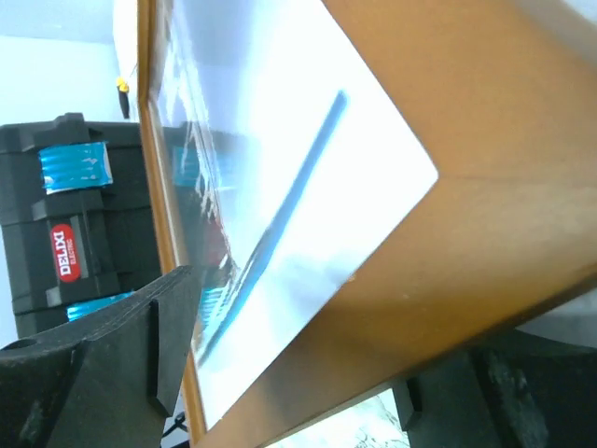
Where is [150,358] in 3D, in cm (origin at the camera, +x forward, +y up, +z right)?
(10.0, -3.7, -4.1)

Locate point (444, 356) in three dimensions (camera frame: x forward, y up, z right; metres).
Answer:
(0.080, -0.029, 0.032)

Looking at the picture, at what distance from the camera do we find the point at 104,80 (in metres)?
0.80

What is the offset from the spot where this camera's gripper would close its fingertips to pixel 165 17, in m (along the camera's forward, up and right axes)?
(0.200, 0.221, -0.124)

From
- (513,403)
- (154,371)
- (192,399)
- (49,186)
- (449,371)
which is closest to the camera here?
(513,403)

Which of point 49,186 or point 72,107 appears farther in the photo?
point 72,107

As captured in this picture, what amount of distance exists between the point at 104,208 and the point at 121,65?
38.0 centimetres

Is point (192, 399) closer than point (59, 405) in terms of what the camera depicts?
No

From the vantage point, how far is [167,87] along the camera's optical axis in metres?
0.37

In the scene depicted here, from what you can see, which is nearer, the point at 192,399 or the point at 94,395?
the point at 94,395

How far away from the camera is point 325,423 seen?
0.22 meters

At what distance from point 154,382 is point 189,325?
0.111 feet

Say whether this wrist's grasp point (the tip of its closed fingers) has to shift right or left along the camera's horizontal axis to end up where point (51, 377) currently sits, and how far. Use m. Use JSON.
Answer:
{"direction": "left", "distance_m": 0.036}

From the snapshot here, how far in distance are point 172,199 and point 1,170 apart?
0.30 m

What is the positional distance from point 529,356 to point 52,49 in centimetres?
97.4

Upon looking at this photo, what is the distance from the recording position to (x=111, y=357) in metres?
0.08

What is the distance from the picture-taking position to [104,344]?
7.7 cm

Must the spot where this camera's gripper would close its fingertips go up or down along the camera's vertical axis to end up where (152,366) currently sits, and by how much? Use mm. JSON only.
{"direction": "down", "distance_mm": 20}

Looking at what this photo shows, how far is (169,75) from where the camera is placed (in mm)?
360

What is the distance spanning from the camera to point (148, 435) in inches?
3.90

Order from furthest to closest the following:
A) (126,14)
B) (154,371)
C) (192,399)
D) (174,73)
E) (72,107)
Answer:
(72,107), (126,14), (174,73), (192,399), (154,371)

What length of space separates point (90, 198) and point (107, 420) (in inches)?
19.56

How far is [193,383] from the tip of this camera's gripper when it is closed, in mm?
201

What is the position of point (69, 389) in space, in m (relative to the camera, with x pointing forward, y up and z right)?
(0.065, -0.029, -0.042)

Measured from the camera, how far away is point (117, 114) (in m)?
0.80

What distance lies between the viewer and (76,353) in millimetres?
67

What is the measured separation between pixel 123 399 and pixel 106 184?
0.50 meters
